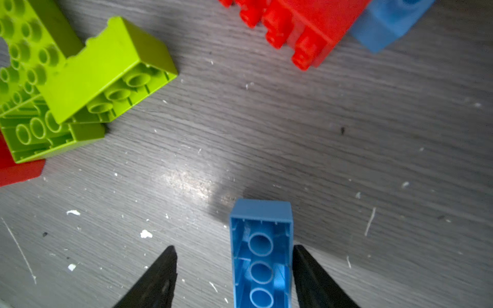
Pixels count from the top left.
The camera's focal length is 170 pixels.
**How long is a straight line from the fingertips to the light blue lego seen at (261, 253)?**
Approximately 16mm

